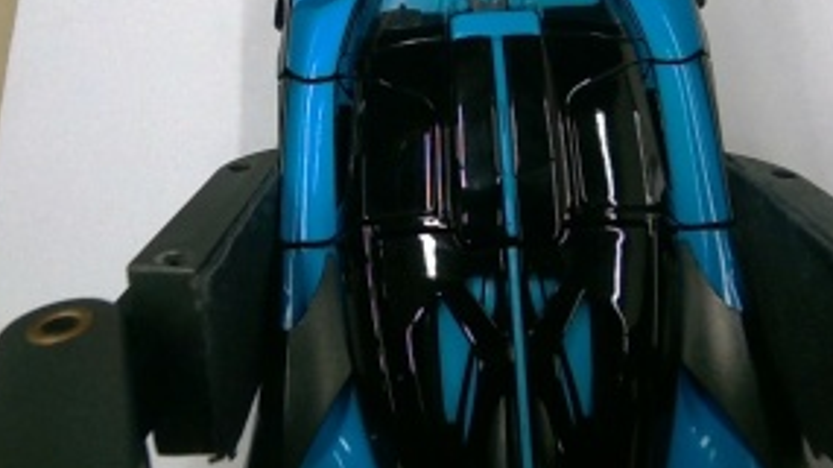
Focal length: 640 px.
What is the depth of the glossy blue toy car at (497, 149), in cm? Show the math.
Real size ~ 5.5 cm
Opposite edges: (282, 149), (720, 149)
Size in pixels = 720 - 282 = 438 px
Distance = focal length * real size / size in pixels = 640 * 5.5 / 438 = 8.0 cm
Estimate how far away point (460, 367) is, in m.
0.071
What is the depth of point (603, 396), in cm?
7.0
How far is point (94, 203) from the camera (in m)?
0.113
